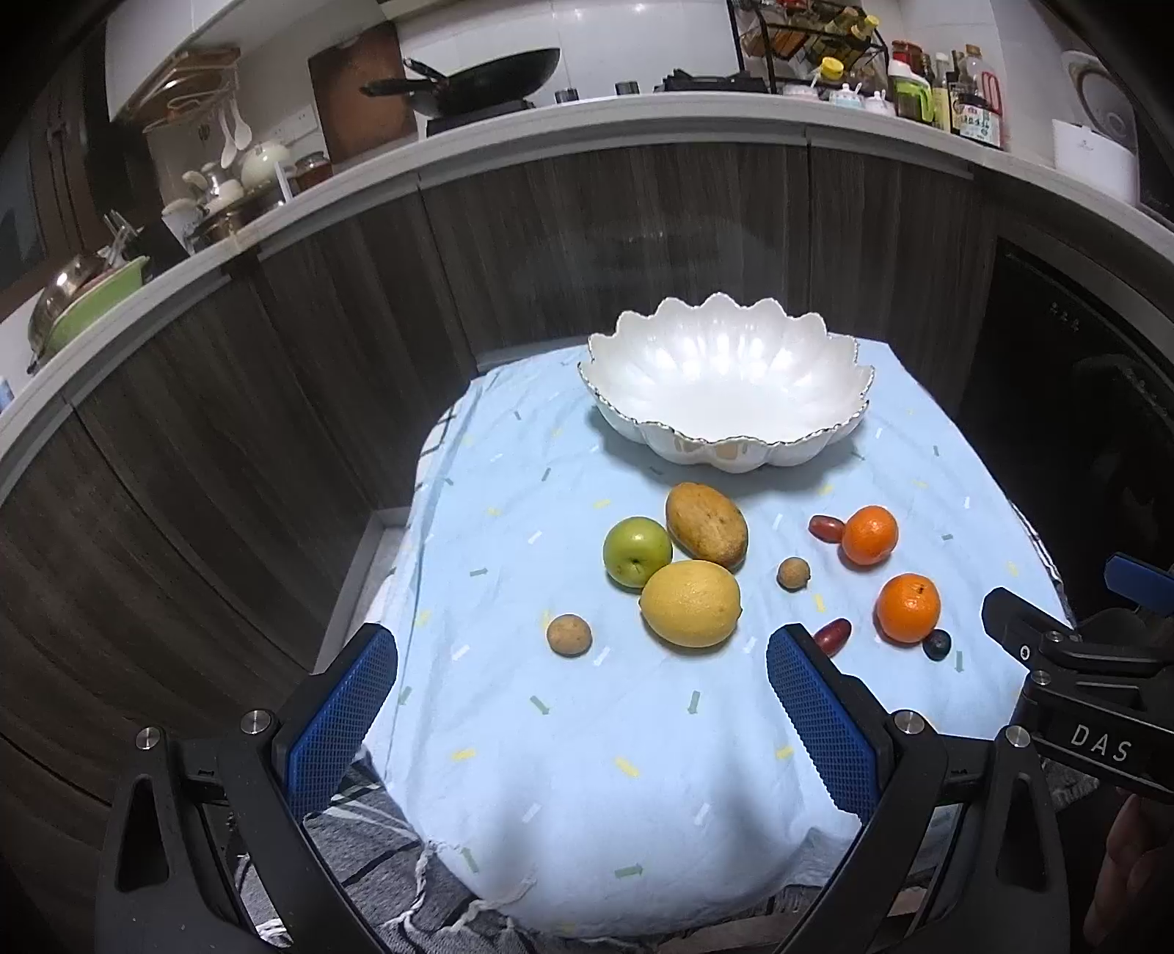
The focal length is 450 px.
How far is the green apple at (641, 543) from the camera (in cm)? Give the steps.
Real size ≈ 4.9 cm
Opposite edges: (608, 576), (661, 526)
Size in the image = √((661 - 608)² + (576 - 526)²) = 73 px
Distance from the camera = focal length × real size / size in the image = 450 × 4.9 / 73 = 30.2 cm
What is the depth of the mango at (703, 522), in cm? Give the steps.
Real size ≈ 6.2 cm
Opposite edges: (666, 511), (748, 537)
Size in the image = √((748 - 666)² + (537 - 511)²) = 86 px
Distance from the camera = focal length × real size / size in the image = 450 × 6.2 / 86 = 32.4 cm
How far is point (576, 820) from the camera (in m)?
0.200
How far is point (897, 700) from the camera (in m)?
0.205
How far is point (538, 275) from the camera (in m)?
0.633
